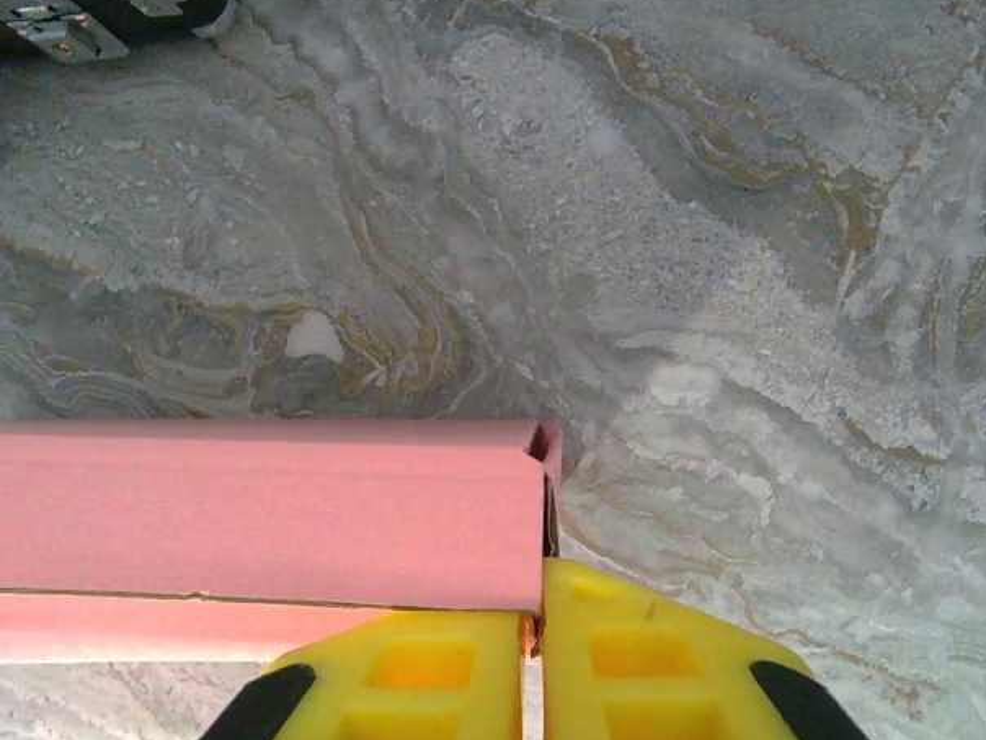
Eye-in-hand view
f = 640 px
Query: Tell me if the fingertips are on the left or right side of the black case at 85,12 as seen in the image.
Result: right
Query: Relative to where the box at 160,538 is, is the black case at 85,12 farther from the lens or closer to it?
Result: farther
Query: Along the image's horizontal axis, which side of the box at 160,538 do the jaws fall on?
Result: right
